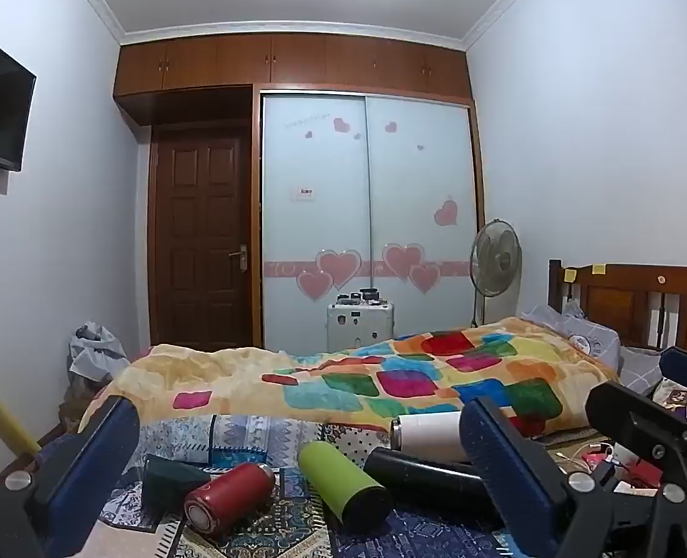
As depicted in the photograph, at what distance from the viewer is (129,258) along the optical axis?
2.558m

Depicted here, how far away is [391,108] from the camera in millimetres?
2411

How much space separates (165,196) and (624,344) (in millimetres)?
3085

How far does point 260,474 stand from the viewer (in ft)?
1.402

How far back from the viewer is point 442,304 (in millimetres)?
2482

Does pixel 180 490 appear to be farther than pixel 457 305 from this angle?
No

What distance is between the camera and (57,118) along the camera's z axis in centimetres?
141.0

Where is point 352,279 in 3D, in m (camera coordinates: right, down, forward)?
(0.055, -0.001, 2.404)

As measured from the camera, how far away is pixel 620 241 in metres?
1.302

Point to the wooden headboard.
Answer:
[676, 304]

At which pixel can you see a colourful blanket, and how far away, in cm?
(394, 379), 103.5 cm

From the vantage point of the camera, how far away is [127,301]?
250.5 centimetres

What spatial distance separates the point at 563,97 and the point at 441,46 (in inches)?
50.16

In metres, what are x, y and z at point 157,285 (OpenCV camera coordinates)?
(-1.450, 0.049, 2.769)

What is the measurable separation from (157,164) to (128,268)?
2.877ft

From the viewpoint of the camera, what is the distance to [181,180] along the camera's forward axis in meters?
2.773

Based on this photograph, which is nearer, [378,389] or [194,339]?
[378,389]

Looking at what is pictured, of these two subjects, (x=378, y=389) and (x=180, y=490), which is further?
(x=378, y=389)

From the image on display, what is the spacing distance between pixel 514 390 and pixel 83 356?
71.27 inches
